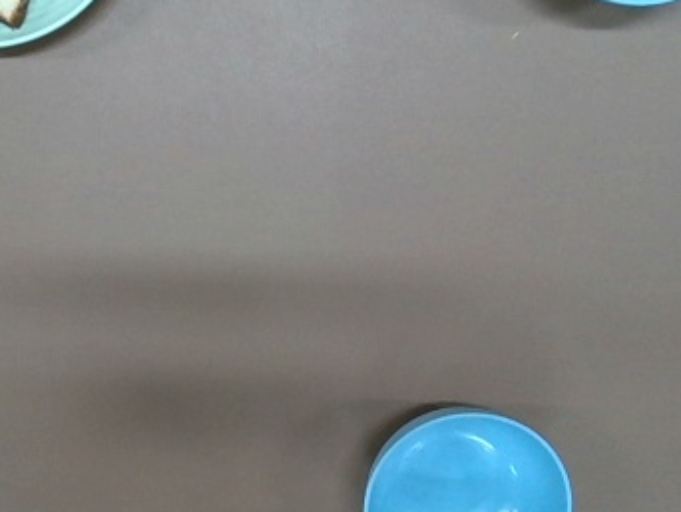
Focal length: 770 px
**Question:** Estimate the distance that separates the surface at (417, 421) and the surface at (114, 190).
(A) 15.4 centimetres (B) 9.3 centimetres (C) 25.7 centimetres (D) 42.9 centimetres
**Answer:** C

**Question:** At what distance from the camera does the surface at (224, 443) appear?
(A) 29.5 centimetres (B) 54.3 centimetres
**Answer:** B

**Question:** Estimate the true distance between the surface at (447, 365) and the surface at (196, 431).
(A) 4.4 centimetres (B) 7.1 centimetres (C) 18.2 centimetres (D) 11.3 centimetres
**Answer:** C

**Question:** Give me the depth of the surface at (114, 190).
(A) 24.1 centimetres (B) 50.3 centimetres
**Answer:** B

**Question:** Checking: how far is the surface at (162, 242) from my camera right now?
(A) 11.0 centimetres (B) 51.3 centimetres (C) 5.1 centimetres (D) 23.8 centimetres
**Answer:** B

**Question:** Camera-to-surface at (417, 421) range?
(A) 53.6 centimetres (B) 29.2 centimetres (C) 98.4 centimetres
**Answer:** A

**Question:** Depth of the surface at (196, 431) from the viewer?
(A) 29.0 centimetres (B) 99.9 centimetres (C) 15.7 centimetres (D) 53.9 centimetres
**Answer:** D

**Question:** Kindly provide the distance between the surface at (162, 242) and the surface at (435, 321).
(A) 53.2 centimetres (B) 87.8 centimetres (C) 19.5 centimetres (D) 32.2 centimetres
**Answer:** C

